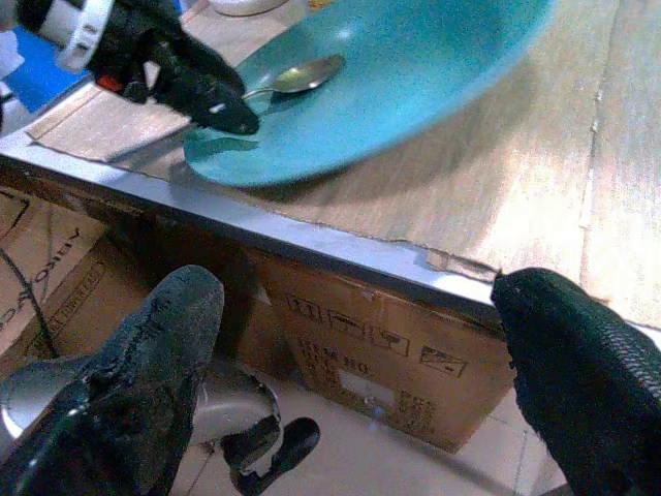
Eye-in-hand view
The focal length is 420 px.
The cardboard box seen at 357,347 has a depth from the camera of 549 mm.
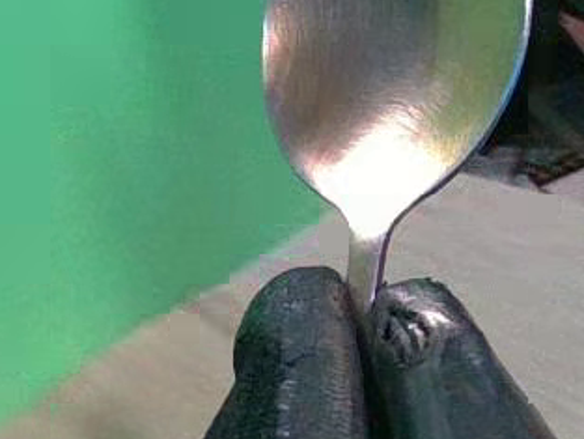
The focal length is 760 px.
The spoon seen at 400,21 has a depth from the camera of 113 mm.
